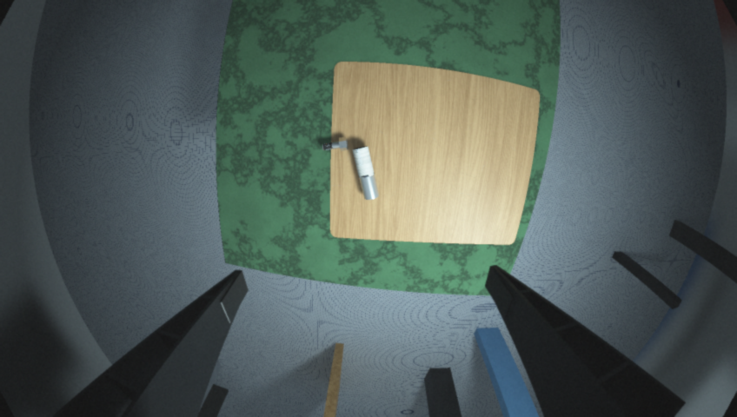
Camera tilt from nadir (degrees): 20
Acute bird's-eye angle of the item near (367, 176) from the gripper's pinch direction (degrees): 78
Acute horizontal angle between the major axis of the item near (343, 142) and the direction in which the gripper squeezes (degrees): 7
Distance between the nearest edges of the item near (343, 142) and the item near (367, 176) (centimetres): 0.6
